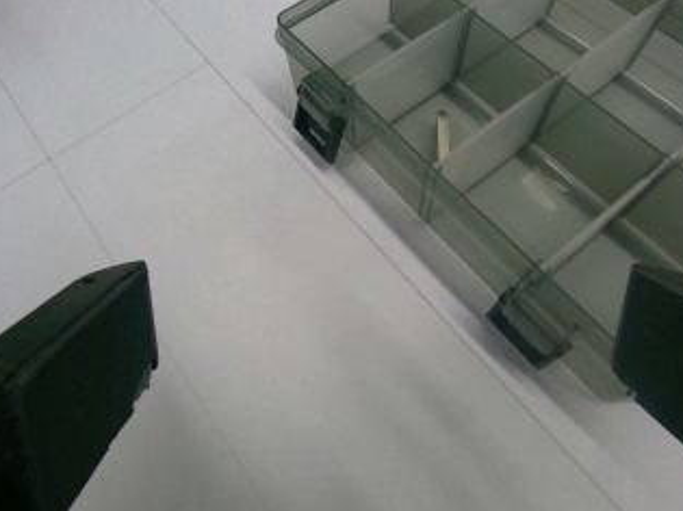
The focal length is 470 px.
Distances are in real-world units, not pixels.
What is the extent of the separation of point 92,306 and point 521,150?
0.188 m

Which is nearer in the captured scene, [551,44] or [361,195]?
[361,195]

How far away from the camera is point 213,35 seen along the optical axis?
0.250 meters

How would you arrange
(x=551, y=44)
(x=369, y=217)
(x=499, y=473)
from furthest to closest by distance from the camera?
(x=551, y=44), (x=369, y=217), (x=499, y=473)

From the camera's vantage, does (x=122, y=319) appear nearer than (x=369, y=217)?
Yes

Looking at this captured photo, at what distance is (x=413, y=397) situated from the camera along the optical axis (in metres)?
0.173

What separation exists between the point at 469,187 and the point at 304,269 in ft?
0.259

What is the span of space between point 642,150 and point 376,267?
0.104m

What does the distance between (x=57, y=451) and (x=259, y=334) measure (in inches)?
4.88

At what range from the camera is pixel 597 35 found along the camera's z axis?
0.232 m

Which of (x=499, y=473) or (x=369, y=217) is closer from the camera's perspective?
(x=499, y=473)

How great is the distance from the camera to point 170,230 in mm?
206

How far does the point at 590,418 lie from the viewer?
6.52 inches

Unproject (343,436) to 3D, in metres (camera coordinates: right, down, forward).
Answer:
(0.001, 0.065, 0.169)

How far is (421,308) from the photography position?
18.5cm

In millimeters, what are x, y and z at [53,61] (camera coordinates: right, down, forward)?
(-155, -104, 250)

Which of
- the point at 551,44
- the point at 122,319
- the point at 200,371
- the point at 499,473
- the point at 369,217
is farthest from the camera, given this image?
the point at 551,44

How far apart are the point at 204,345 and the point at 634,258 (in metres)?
0.173

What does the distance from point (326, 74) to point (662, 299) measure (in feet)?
0.469

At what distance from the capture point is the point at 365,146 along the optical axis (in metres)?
0.197

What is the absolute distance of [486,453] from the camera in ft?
0.537

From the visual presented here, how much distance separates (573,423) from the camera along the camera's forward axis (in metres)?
0.166

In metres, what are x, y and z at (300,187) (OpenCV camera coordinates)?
(-0.018, -0.030, 0.210)
